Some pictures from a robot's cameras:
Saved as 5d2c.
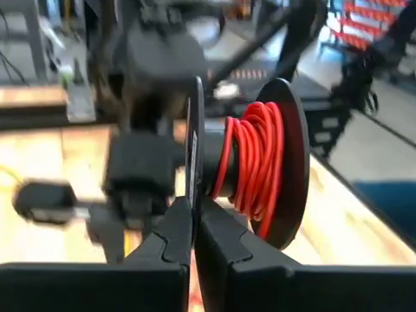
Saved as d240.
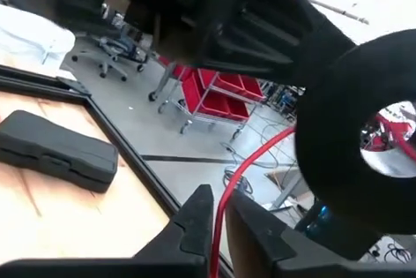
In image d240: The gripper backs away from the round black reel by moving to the left.
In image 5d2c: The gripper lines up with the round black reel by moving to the right.
